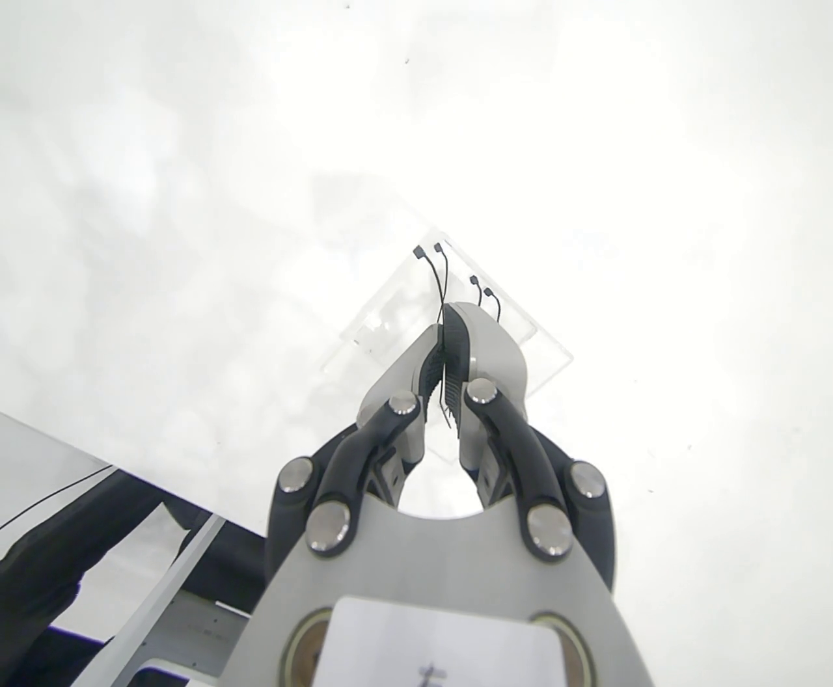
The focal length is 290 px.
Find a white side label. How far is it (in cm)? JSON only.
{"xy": [377, 643], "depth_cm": 4.3}
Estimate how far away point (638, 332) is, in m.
0.183
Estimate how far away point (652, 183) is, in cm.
15.6
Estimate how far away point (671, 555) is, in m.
0.249
